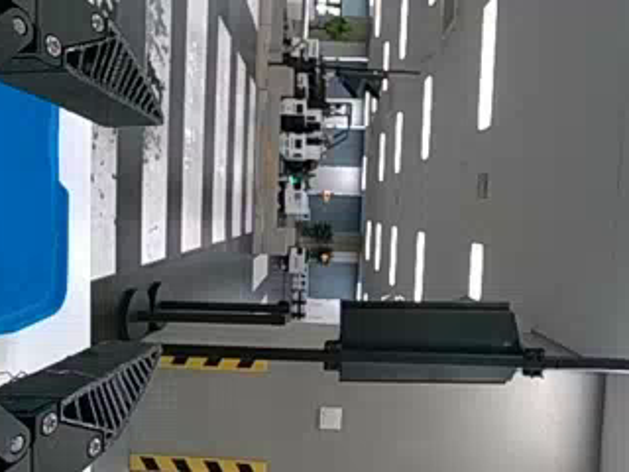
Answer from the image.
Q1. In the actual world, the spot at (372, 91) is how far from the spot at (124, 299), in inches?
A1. Roughly 220.2 inches in a straight line.

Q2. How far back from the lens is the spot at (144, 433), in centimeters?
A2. Looks like 245.0 centimeters.

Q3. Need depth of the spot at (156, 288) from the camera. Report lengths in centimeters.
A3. 282.2 centimeters from the camera.

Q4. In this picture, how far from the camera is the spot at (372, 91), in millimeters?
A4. Somewhere near 6854 millimeters.

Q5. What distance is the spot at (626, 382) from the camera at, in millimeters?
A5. Roughly 2263 millimeters from the viewpoint.

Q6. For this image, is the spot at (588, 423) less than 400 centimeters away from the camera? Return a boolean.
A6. True

